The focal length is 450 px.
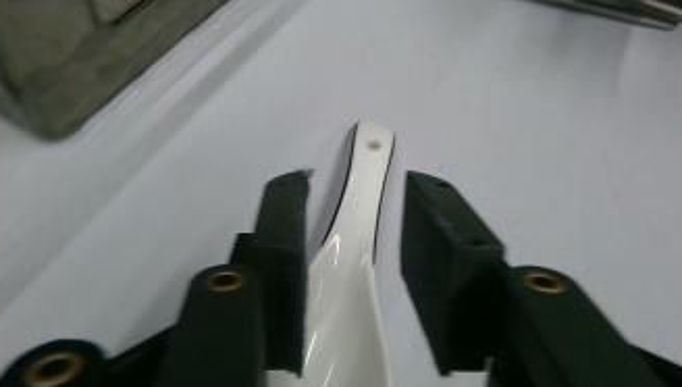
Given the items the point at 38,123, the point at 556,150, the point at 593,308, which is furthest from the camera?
the point at 556,150

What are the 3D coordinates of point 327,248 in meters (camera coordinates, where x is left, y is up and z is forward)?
(0.005, -0.019, 0.159)

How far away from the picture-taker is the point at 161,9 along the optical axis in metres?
0.178

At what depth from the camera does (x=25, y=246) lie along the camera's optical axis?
144 mm

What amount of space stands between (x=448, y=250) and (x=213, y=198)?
4.34 inches

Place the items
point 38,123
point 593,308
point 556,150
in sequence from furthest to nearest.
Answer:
1. point 556,150
2. point 38,123
3. point 593,308

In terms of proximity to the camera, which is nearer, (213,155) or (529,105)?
(213,155)

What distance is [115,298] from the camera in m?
0.141

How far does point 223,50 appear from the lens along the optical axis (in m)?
0.206

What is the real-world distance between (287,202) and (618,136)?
19.5 cm

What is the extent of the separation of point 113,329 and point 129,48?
4.18 inches

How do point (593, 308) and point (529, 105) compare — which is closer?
point (593, 308)

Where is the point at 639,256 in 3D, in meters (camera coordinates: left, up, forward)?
(-0.118, -0.025, 0.185)

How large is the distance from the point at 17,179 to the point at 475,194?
0.571ft

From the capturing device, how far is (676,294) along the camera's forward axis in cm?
17.8

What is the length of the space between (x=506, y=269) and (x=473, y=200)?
0.115 meters

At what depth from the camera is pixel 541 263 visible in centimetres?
17.6

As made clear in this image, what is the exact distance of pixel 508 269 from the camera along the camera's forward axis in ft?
0.243

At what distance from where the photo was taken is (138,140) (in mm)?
173

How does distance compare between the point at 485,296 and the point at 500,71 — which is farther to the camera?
the point at 500,71

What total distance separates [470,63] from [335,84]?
0.074 metres

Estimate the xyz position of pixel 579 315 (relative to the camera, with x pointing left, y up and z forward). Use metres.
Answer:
(-0.032, -0.017, 0.064)

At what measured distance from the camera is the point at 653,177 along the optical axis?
21.0 cm
